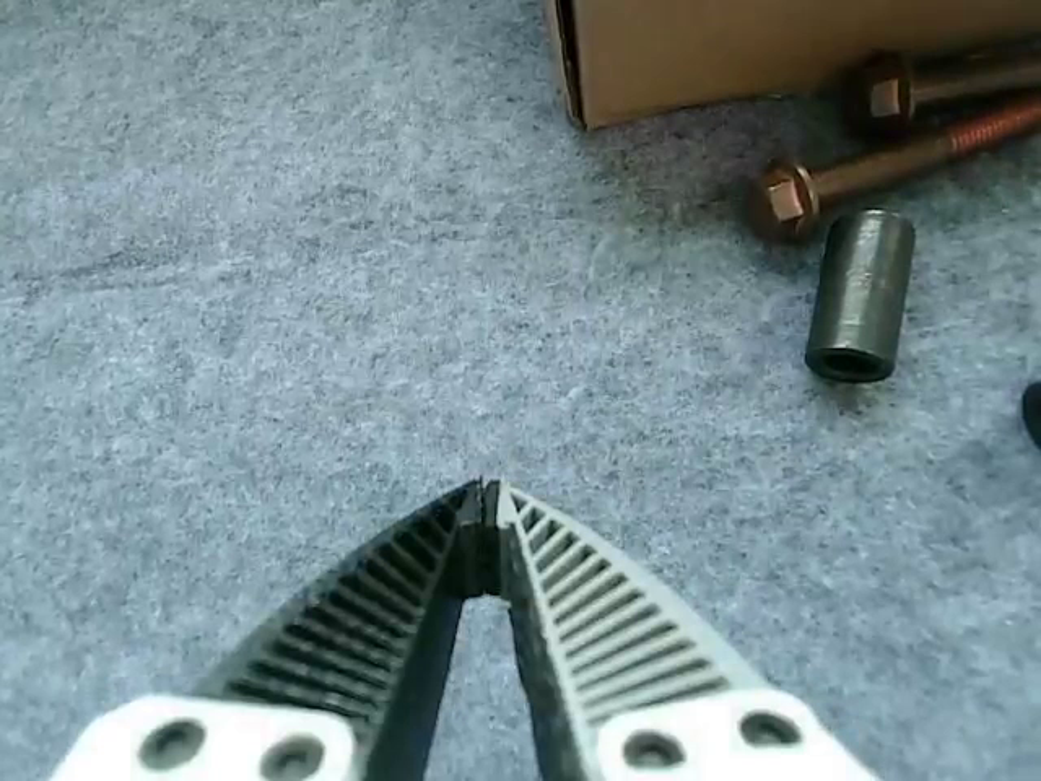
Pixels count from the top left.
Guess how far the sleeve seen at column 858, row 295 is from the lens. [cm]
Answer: around 14.8cm
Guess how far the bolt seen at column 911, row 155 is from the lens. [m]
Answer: around 0.162m
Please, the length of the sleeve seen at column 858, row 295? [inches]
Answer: around 1.4in
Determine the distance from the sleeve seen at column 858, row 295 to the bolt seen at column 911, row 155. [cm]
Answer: around 4.0cm
